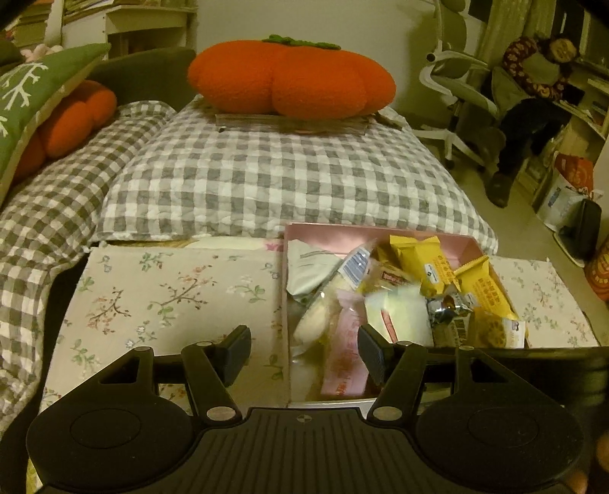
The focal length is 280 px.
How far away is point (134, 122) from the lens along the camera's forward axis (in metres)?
0.442

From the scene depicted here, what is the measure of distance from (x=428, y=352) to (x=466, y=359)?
0.055ft

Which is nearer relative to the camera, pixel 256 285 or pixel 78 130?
pixel 256 285

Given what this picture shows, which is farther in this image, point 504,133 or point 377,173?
point 504,133

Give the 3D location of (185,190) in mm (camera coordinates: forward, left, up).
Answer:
(306, 141, 85)

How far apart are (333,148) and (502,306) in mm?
304

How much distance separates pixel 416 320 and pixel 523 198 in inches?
73.06

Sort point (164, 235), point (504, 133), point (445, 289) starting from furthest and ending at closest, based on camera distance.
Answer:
point (504, 133), point (164, 235), point (445, 289)

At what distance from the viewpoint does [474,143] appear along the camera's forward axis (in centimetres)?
146.3

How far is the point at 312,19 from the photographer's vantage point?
1.379 meters

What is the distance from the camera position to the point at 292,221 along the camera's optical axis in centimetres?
34.1

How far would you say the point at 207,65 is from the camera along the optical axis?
13.45 inches

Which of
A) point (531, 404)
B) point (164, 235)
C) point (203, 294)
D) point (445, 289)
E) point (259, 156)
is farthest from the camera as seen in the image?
point (259, 156)

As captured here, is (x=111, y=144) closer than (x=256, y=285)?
No

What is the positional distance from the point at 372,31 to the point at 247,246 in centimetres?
198.2

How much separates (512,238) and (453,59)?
1040 mm

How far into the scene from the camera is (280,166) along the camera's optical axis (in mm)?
338

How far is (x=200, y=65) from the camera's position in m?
0.354

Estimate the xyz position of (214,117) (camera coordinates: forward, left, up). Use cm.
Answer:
(43.2, 15.9, 25.3)

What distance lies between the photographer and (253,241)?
1.115 feet

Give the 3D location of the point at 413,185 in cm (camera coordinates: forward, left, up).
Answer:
(36.4, -14.9, 10.7)

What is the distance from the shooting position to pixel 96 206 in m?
0.304

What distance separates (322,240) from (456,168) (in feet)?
5.033
